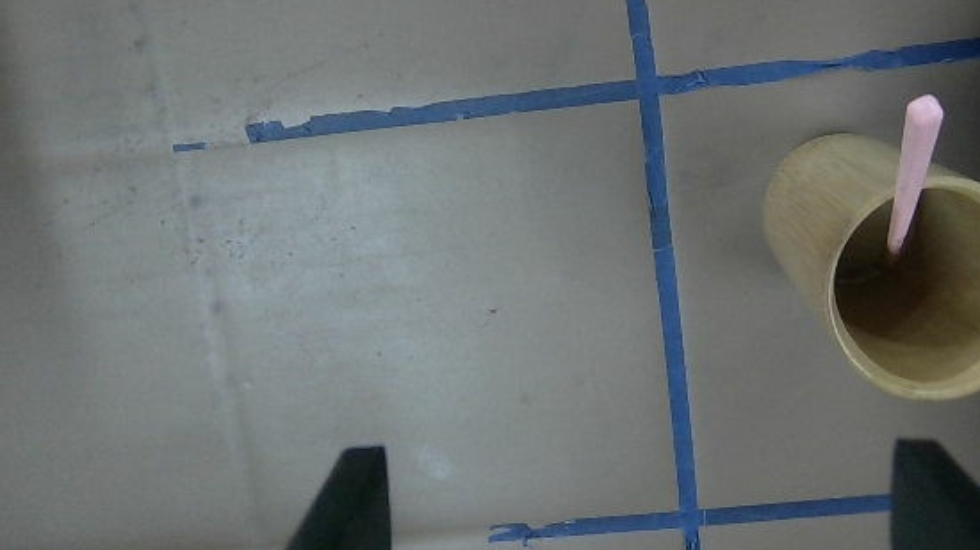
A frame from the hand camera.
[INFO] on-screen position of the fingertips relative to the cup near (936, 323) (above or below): below
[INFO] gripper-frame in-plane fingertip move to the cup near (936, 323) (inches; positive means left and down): (-5.5, 1.0)
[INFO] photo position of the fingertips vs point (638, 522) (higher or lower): higher
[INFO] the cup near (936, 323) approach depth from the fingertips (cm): 18.3
